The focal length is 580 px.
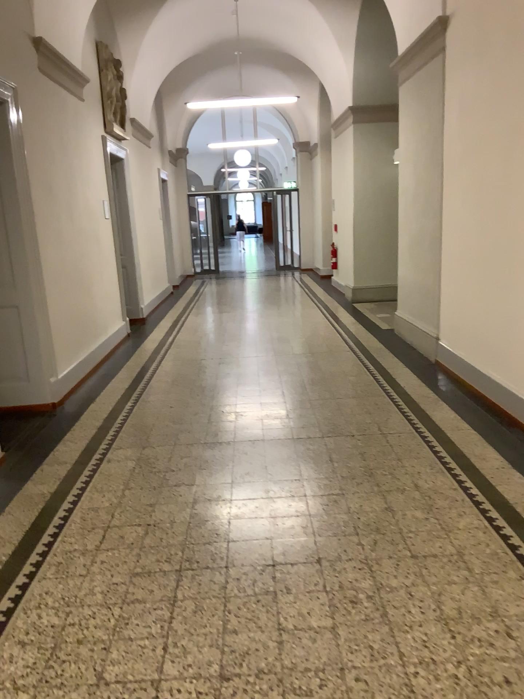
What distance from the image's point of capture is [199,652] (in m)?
2.01

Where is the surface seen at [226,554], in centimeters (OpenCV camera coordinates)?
(-16, 92, 258)

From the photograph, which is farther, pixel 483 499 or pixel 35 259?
pixel 35 259

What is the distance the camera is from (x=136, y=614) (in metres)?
2.21

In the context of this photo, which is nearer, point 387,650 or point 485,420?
point 387,650

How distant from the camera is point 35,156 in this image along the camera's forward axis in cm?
473

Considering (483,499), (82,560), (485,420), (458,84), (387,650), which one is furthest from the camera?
(458,84)

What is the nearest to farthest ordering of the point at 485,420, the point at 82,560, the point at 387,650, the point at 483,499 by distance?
the point at 387,650, the point at 82,560, the point at 483,499, the point at 485,420

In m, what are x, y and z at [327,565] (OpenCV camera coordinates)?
(0.27, 0.92, 2.47)

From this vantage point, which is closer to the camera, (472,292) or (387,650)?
(387,650)

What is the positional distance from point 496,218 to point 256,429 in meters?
2.28

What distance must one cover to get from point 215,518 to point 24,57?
12.5ft

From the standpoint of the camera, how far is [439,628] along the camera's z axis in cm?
207

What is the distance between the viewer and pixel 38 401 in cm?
470

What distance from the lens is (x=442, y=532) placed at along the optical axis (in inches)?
105

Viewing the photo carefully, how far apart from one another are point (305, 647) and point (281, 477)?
1337 millimetres

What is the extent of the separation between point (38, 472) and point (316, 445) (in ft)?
5.67

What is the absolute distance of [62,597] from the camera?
2.33m

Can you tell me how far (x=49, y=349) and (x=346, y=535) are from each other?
3079 millimetres

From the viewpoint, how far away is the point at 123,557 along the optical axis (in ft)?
8.52

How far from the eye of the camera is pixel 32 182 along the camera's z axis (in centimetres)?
458

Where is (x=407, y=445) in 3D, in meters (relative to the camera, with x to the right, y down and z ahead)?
(0.91, 0.62, 3.68)

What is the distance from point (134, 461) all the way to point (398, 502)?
164 centimetres
